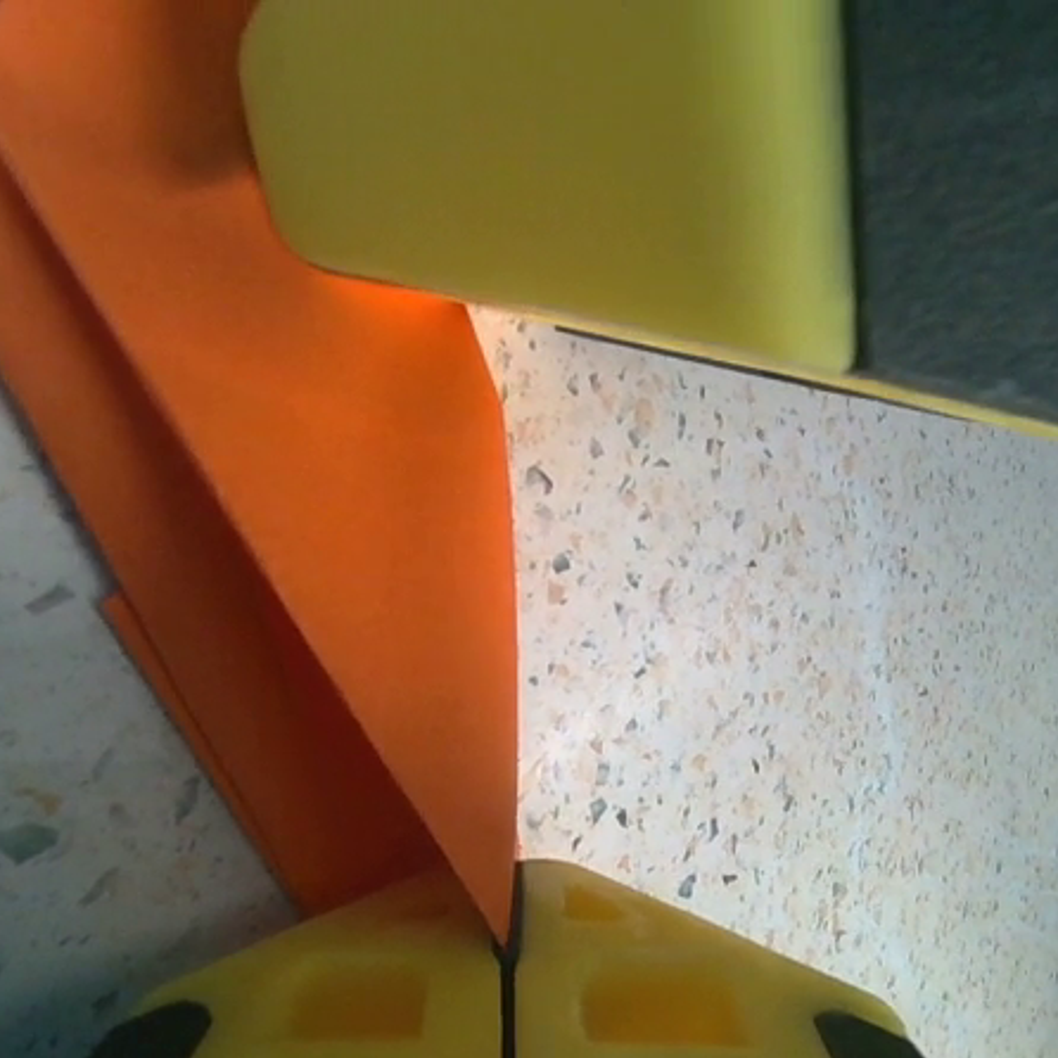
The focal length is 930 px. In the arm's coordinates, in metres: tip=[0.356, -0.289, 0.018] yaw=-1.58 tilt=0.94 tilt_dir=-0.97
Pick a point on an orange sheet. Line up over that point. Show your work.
Orange sheet: at (321, 449)
Spot straight below the gripper: (455, 889)
Error right in the image ≈ -0.022 m
Error up in the image ≈ 0.044 m
Image right, in the arm's axes = (cos(yaw), sin(yaw)) = (cos(-1.58), sin(-1.58)) = (-0.009, -1.000)
Image up, in the arm's axes = (-sin(yaw), cos(yaw)) = (1.000, -0.009)
Move = error right × image right + error up × image up = -0.022 × (-0.009, -1.000) + 0.044 × (1.000, -0.009) = (0.044, 0.022) m
Goal = tip + move = (0.356, -0.289) + (0.044, 0.022) = (0.400, -0.267) m
Distance to move = √(0.044² + 0.022²) = 0.049 m
Lined up before moving (within 0.02 m)? 0.049 ≥ 0.02, so no
